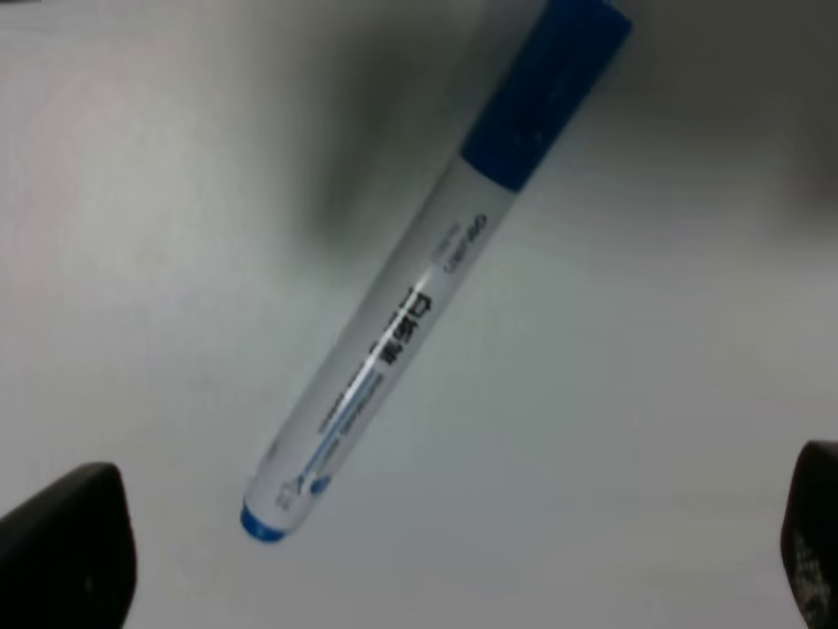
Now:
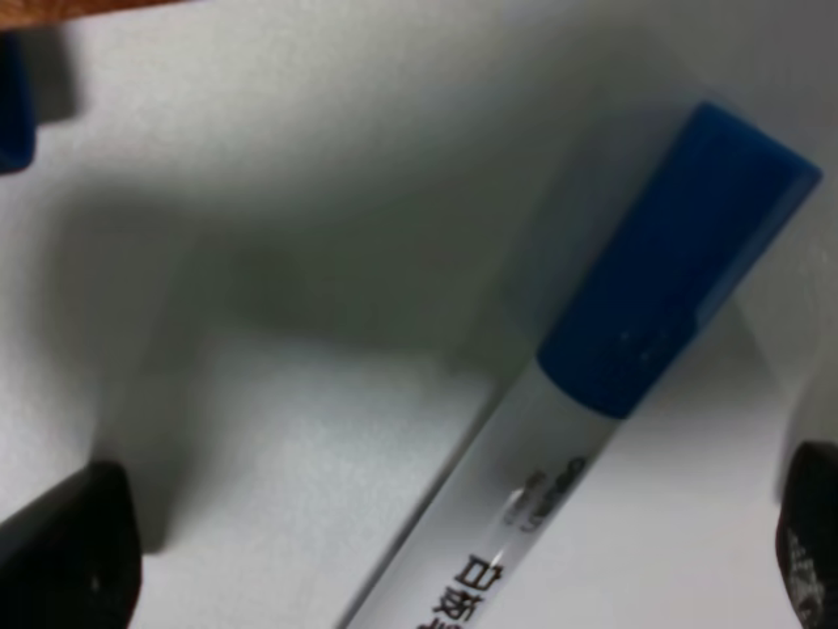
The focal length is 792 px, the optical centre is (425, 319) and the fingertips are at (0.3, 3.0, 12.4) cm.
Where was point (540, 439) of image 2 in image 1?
[458, 202]
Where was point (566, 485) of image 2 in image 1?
[475, 235]
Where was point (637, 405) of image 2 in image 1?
[527, 181]
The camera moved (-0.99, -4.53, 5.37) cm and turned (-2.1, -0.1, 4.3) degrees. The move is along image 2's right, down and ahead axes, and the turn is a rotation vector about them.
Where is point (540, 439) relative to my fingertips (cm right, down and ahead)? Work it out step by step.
Match in image 1: (458, 202)
Lens distortion: small
Corrected for the turn = (458, 202) rotated by (2.1, 0.1, -4.3) degrees = (450, 170)
Shift in y = 170 - 439 = -269 px
Pixels from centre = 170 - 319 = -149 px
Depth = (focal length * move down - pixels from centre * move ahead) / shift = (792 * (-4.53) - (-149) * 5.37) / (-269) = (-3587.76 - (-800.13)) / (-269) = -2787.63 / (-269) = 10.4 cm
Right of the camera = (x - centre x) * depth / focal length = (540 - 425) * 10.4 / 792 = 1.5 cm
Down from the camera = (y - centre y) * depth / focal length = (439 - 319) * 10.4 / 792 = 1.6 cm
From the fingertips = (right, down, depth) - fingertips = (1.5, 1.6, 10.4) - (0.3, 3.0, 12.4) = (1.2, -1.4, -2.0) cm
Is that point where the fingertips would close? no
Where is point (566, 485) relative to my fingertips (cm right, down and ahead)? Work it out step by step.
Match in image 1: (475, 235)
Lens distortion: small
Corrected for the turn = (475, 235) rotated by (2.1, 0.1, -4.3) degrees = (469, 202)
Shift in y = 202 - 485 = -283 px
Pixels from centre = 202 - 319 = -117 px
Depth = (focal length * move down - pixels from centre * move ahead) / shift = (792 * (-4.53) - (-117) * 5.37) / (-283) = (-3587.76 - (-628.29)) / (-283) = -2959.47 / (-283) = 10.5 cm
Right of the camera = (x - centre x) * depth / focal length = (566 - 425) * 10.5 / 792 = 1.9 cm
Down from the camera = (y - centre y) * depth / focal length = (485 - 319) * 10.5 / 792 = 2.2 cm
From the fingertips = (right, down, depth) - fingertips = (1.9, 2.2, 10.5) - (0.3, 3.0, 12.4) = (1.6, -0.8, -1.9) cm
Is that point where the fingertips would close? maybe
